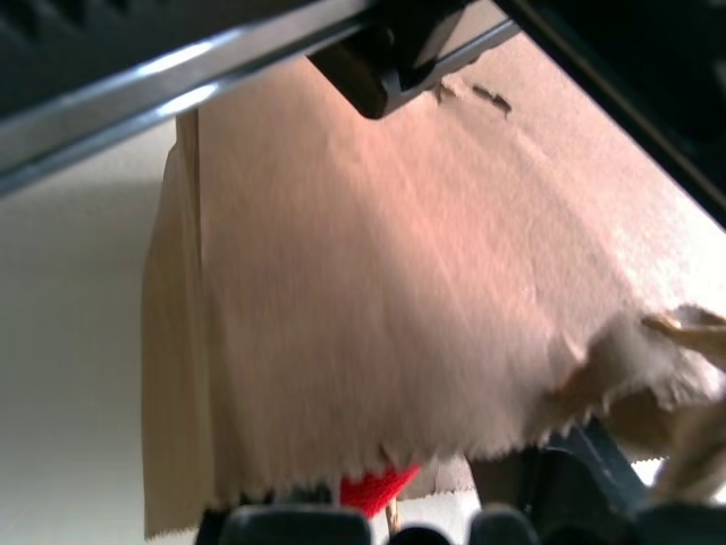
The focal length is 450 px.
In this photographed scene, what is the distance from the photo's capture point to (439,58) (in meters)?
0.072

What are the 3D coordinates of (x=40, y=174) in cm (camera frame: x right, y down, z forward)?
(-4.6, -1.4, 6.4)

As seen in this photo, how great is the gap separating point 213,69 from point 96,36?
15mm

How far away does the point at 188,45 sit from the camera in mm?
60

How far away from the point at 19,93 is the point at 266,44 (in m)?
0.032

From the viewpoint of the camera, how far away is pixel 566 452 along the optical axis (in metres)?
0.065

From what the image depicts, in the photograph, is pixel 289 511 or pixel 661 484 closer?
pixel 289 511

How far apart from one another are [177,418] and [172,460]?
0.014 m

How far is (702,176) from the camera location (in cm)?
6.4

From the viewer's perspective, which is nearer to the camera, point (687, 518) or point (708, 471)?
point (687, 518)

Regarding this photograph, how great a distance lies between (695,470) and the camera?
0.080 meters

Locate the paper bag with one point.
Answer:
[373,284]

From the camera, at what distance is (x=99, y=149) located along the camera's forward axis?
0.217 ft

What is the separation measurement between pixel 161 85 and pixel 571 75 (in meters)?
0.055

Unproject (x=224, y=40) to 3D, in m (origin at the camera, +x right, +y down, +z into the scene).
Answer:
(-0.019, -0.033, 0.062)

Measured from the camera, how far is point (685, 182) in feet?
0.211

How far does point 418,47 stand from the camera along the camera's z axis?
2.49 inches

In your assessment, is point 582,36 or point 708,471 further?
point 708,471
